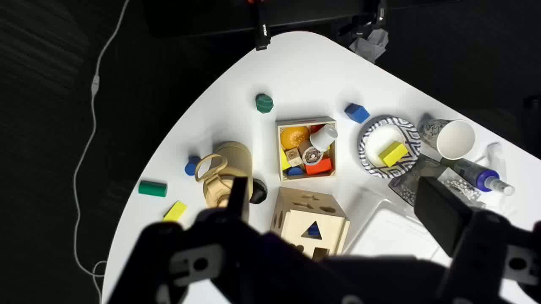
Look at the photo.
Check whether pixel (397, 113) lies at a greater depth than pixel (96, 77). Write 1 for yes and 0 for no. 0
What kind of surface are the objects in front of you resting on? They are resting on a white tabletop with a curved edge.
depth from camera for pixel (526, 18) 151.9 centimeters
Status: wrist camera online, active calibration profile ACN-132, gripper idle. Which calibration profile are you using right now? I am using calibration profile ACN-132.
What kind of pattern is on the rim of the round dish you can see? The rim has a black and white striped, zigzag-like pattern.
what depth is the spot @ (312, 156) at 70.4 centimeters
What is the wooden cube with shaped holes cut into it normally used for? It is a shape-sorting toy, used for pushing blocks through the holes that match their shapes.
Which is the more faraway one, pixel (418, 115) or pixel (205, 256)? Pixel (418, 115)
